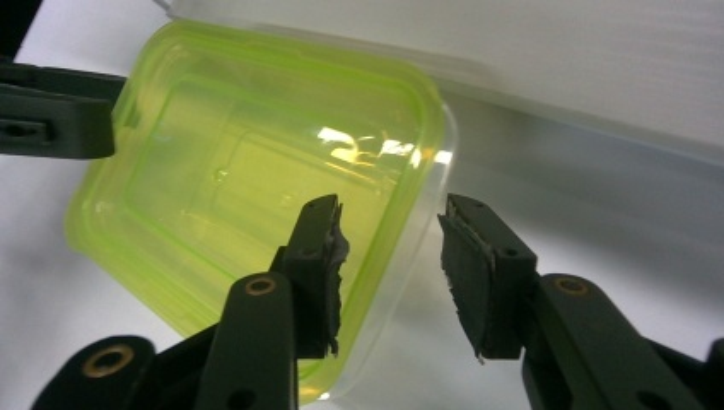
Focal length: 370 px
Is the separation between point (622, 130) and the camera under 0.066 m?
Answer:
nope
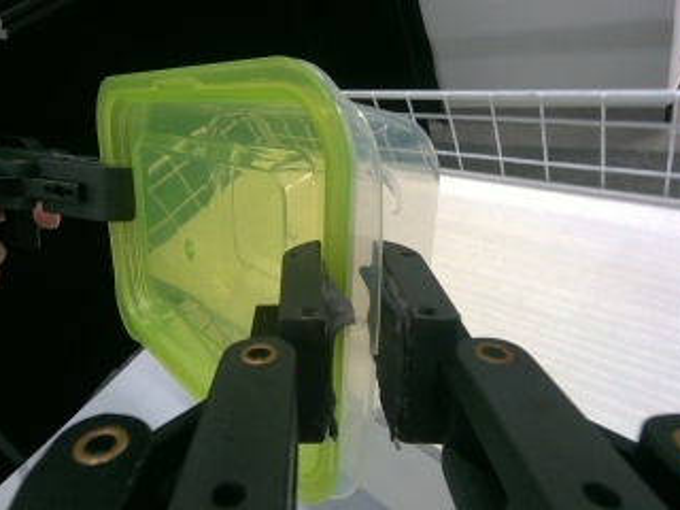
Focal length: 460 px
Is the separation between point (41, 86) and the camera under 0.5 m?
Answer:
nope
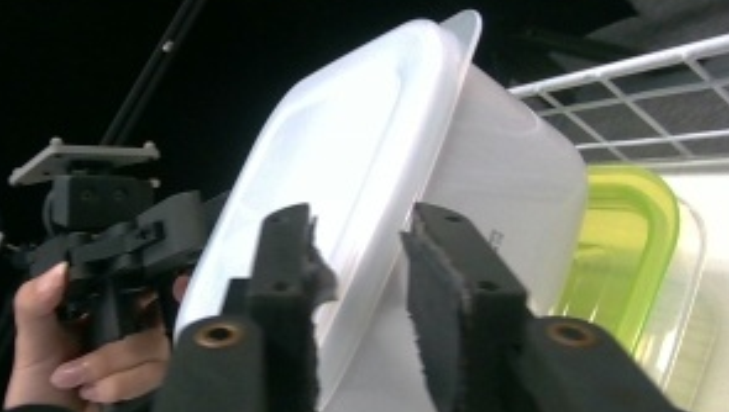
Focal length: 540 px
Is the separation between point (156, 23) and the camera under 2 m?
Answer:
yep
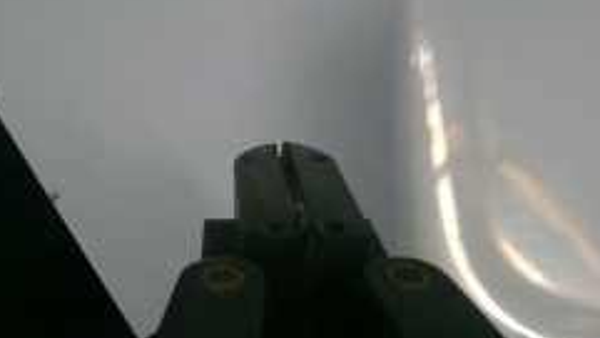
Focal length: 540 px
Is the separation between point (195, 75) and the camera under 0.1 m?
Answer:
nope
